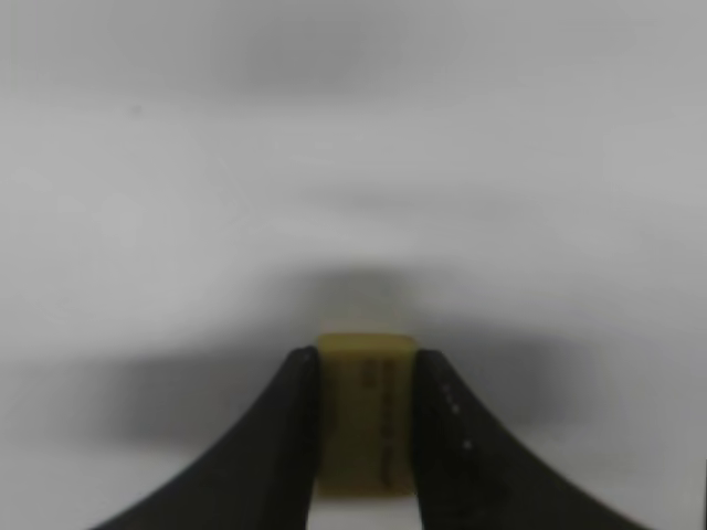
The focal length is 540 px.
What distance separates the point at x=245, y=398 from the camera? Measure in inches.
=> It's about 4.7 in away.
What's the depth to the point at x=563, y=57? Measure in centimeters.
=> 12.0 cm from the camera.
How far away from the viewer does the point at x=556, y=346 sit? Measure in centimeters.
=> I'd say 12.4 cm.
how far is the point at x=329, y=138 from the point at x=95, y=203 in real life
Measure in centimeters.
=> Close to 5.2 cm.
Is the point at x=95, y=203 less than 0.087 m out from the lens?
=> no
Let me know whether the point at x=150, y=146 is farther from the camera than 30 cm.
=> no
